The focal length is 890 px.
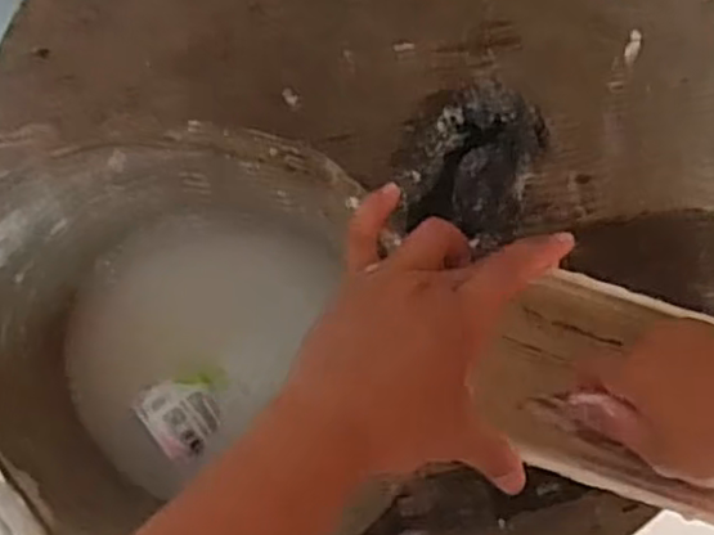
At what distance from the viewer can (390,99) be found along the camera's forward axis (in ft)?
2.136

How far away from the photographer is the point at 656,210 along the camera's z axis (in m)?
0.632

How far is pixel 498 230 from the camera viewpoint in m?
0.613

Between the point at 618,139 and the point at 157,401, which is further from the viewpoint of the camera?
the point at 618,139

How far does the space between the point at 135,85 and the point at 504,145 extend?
271mm

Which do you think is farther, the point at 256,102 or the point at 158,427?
the point at 256,102

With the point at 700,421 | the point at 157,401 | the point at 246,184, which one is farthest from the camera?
the point at 157,401

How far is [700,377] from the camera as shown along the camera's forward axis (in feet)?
1.460

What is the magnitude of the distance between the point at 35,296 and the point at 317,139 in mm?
223

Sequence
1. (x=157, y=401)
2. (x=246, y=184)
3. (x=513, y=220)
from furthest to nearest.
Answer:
(x=513, y=220) → (x=157, y=401) → (x=246, y=184)

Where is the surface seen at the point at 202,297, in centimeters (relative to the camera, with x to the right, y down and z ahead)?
(-10.1, 2.0, 60.8)

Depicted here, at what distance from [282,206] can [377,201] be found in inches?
2.48

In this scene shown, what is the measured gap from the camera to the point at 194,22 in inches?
25.82

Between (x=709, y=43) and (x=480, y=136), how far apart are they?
0.201 metres

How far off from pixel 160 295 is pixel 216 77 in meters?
0.168

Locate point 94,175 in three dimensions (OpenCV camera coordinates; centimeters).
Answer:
(-14.4, -5.1, 51.6)

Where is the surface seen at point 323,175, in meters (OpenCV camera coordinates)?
(-0.017, -0.050, 0.487)

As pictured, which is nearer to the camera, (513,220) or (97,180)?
(97,180)

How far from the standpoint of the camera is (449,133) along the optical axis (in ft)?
2.107

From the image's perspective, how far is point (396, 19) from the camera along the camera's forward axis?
2.156 feet

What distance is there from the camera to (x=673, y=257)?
0.627 metres

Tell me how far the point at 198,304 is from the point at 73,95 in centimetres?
18.1

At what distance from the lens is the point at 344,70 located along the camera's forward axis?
2.158ft
